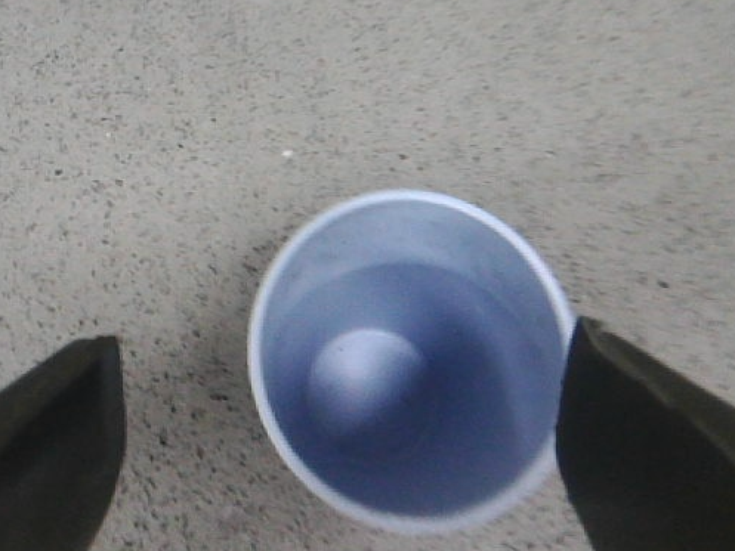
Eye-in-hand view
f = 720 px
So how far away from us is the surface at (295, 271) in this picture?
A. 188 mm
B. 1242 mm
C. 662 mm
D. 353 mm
A. 188 mm

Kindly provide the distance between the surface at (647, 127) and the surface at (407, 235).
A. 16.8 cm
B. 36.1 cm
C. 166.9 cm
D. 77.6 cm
A. 16.8 cm

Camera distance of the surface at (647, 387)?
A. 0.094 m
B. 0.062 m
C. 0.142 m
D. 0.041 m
A. 0.094 m

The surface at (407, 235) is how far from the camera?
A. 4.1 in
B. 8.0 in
B. 8.0 in

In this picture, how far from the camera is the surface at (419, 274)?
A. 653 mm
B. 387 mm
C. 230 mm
C. 230 mm

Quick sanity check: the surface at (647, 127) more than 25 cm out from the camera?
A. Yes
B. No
A. Yes

